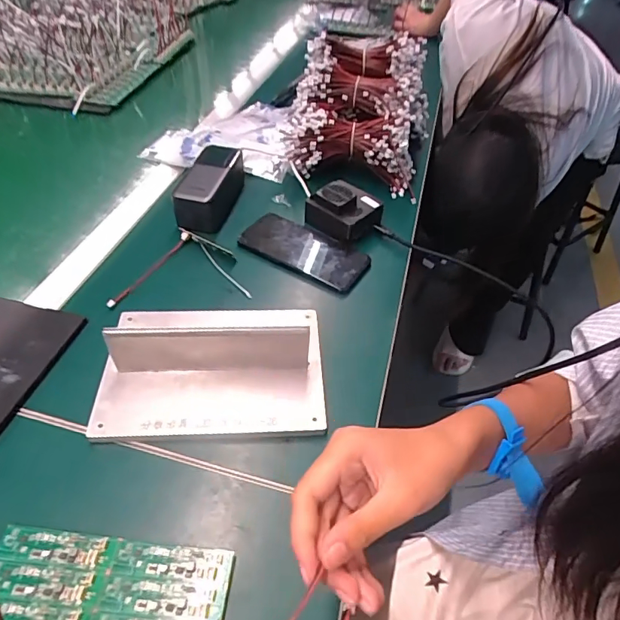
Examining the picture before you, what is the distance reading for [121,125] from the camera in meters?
0.896

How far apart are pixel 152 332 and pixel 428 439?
0.241 m

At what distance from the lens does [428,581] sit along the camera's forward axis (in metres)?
0.456

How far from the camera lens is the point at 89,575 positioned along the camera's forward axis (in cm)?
31.6

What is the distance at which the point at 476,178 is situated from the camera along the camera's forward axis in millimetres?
762

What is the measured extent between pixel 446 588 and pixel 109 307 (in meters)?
0.441

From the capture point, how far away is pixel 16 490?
359 millimetres

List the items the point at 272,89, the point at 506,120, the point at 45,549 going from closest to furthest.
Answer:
1. the point at 45,549
2. the point at 506,120
3. the point at 272,89

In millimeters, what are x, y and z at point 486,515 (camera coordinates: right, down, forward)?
(187, 218, 489)

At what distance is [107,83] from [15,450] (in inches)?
28.23

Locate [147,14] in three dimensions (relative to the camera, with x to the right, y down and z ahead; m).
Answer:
(-0.378, -0.689, 1.074)

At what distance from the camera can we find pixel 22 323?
0.460 meters

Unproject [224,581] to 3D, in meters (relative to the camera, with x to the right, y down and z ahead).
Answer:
(-0.059, 0.188, 0.319)

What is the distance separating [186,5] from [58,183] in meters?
0.550

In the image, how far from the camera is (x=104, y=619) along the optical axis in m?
0.300

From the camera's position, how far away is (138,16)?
3.440 feet

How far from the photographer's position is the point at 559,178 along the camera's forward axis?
912mm

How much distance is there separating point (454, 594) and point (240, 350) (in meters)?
0.312

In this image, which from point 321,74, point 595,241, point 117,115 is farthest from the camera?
point 595,241

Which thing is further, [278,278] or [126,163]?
[126,163]

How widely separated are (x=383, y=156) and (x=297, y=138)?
4.74 inches

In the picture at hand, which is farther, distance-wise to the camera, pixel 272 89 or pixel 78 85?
pixel 272 89

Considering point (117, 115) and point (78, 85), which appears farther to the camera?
point (117, 115)
